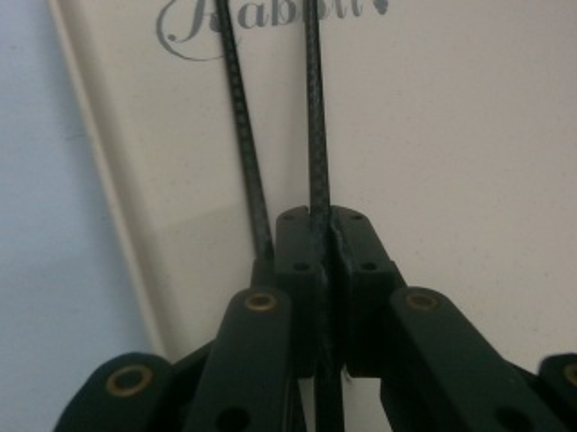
**Guess how far the spot at x=202, y=269 is from the lens. (in centimeters)**
11.0

**Is the spot at x=132, y=294 or is the spot at x=426, y=162 the farther one from the camera?**
spot at x=426, y=162

**Is the spot at x=208, y=265 or the spot at x=433, y=123 the nearer one?**
spot at x=208, y=265

**How much distance separates the camera from the spot at x=514, y=81 in centimeters?**
17.4

**What distance is the spot at x=40, y=110 from the camera at in centimeters?**
11.4

**Can you measure the spot at x=433, y=123 to the spot at x=426, y=162 in centimeters?**
1.9

